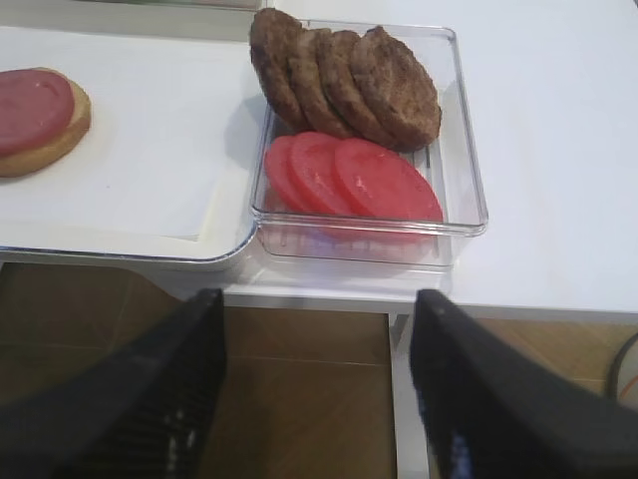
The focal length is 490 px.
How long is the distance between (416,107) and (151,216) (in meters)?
0.198

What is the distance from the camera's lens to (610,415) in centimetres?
6.4

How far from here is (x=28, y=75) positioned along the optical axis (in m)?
0.357

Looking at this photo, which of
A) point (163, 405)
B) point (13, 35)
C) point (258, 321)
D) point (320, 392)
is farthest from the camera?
point (258, 321)

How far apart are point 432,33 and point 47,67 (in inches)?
12.28

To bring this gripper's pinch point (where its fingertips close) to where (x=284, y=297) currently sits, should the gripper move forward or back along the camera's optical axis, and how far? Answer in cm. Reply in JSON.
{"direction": "forward", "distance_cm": 17.1}

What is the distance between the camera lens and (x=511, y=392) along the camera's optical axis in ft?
0.236

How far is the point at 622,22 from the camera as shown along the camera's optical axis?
48.3 centimetres

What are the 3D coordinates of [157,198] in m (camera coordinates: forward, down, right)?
(0.329, -0.018, -0.111)

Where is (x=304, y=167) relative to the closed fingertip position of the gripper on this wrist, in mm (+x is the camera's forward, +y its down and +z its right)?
(161, -59, -10)

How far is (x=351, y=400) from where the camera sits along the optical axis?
1.104 metres

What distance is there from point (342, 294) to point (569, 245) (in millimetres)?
156

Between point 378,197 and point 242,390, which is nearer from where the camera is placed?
point 378,197

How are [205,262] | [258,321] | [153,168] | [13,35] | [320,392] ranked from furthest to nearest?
[258,321]
[320,392]
[13,35]
[153,168]
[205,262]

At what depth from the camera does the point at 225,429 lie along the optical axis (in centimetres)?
106.5

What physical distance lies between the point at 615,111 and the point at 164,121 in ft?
1.190

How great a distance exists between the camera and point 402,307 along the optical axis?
299 mm

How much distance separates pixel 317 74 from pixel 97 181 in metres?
0.167

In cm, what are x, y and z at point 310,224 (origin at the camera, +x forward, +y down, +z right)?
(26.8, 0.0, -0.6)

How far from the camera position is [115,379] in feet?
0.245

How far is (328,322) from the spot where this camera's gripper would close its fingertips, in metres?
1.113

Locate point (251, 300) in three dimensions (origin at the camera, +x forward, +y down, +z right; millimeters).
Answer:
(298, 47, -43)

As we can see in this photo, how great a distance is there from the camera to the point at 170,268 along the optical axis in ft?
0.929

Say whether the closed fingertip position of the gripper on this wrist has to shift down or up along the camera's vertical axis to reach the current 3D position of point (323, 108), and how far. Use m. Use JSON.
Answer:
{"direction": "up", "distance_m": 0.100}

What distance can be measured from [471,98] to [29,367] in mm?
1144

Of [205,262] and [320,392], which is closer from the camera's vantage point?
[205,262]

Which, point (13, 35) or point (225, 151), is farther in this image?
point (13, 35)
